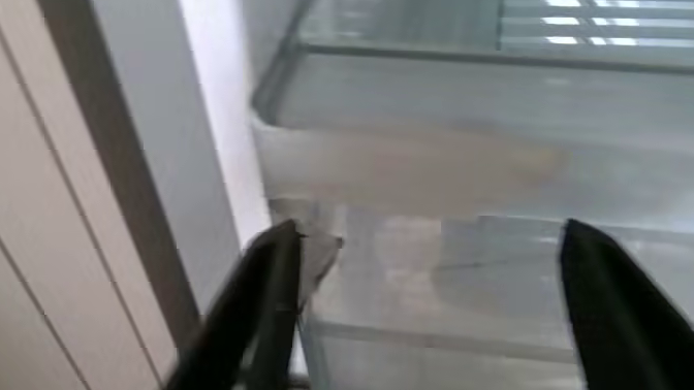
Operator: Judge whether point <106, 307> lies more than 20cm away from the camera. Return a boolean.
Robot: true
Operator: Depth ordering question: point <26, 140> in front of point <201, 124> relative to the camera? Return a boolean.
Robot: false
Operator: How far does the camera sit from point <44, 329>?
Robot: 36.5cm
